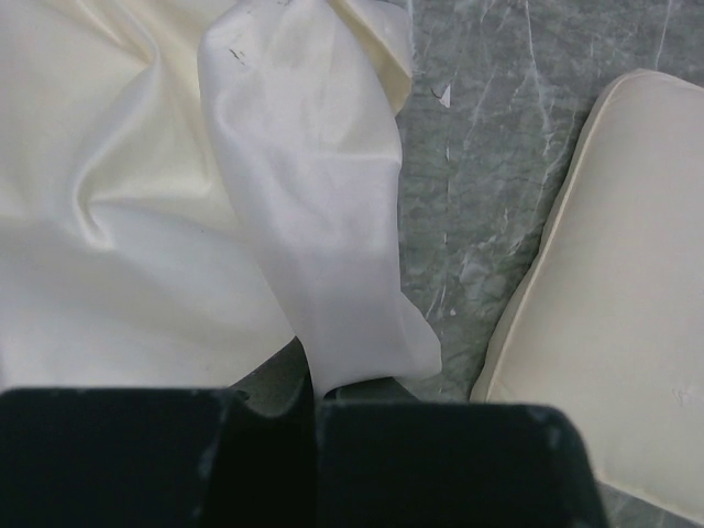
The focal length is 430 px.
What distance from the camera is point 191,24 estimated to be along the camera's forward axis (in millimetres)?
247

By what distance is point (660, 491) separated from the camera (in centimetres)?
26.4

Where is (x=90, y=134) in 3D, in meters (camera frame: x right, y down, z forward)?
(-0.141, -0.071, 0.231)

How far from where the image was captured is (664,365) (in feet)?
0.839

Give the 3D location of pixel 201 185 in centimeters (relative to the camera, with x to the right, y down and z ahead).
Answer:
(-8.3, -4.6, 24.1)

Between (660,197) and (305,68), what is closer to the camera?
(305,68)

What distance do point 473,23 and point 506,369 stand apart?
264 mm

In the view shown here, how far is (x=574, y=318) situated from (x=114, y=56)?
31.3cm

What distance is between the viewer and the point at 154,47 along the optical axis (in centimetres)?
23.9

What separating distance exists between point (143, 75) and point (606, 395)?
1.067 ft

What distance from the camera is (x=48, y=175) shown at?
0.745ft

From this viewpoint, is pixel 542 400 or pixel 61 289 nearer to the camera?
pixel 61 289

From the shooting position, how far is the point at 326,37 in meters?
0.160

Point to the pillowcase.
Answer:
(314, 275)

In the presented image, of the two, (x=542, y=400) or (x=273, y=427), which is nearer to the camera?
(x=273, y=427)

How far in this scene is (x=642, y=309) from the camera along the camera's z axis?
0.854 ft

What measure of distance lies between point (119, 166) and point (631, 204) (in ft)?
1.023

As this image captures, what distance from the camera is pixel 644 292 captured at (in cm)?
26.2
